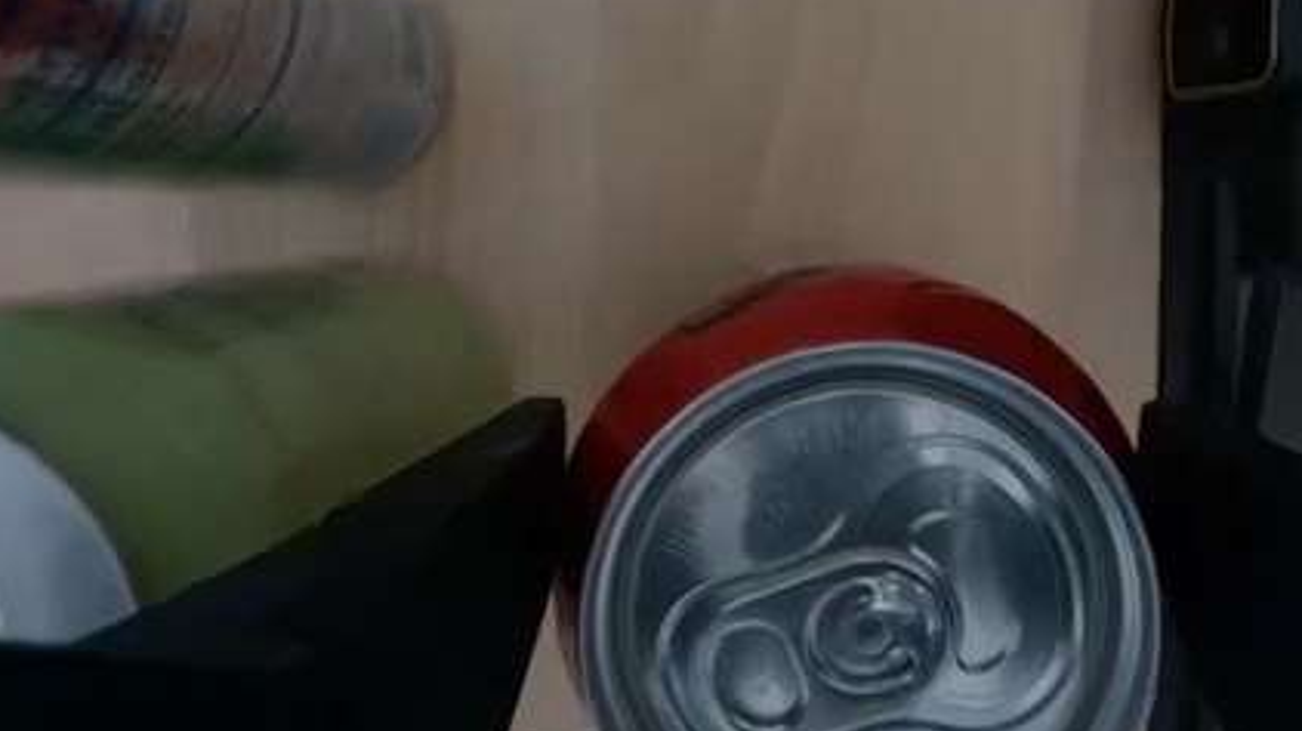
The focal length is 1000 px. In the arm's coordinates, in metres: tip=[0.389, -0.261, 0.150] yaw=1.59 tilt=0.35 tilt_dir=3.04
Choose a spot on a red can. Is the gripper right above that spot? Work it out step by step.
Red can: at (850, 578)
Going straight down, the gripper lands at: (858, 451)
Error right in the image: about -0.003 m
Error up in the image: about -0.010 m
Image right, in the arm's axes = (cos(yaw), sin(yaw)) = (cos(1.59), sin(1.59)) = (-0.019, 1.000)
Image up, in the arm's axes = (-sin(yaw), cos(yaw)) = (-1.000, -0.019)
Move = error right * image right + error up * image up = -0.003 * (-0.019, 1.000) + (-0.010) * (-1.000, -0.019) = (0.010, -0.003) m
Goal = tip + move = (0.389, -0.261) + (0.010, -0.003) = (0.399, -0.264) m
Length of the move = sqrt(0.010^2 + (-0.003)^2) = 0.010 m
Lined up (within 0.02 m)? 0.010 < 0.02, so yes
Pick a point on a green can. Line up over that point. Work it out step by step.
Green can: at (177, 380)
Going straight down, the gripper lands at: (858, 451)
Error right in the image: about -0.074 m
Error up in the image: about 0.008 m
Image right, in the arm's axes = (cos(yaw), sin(yaw)) = (cos(1.59), sin(1.59)) = (-0.019, 1.000)
Image up, in the arm's axes = (-sin(yaw), cos(yaw)) = (-1.000, -0.019)
Move = error right * image right + error up * image up = -0.074 * (-0.019, 1.000) + 0.008 * (-1.000, -0.019) = (-0.007, -0.074) m
Goal = tip + move = (0.389, -0.261) + (-0.007, -0.074) = (0.382, -0.335) m
Length of the move = sqrt((-0.007)^2 + (-0.074)^2) = 0.074 m
Already lined up (within 0.02 m)? 0.074 >= 0.02, so no
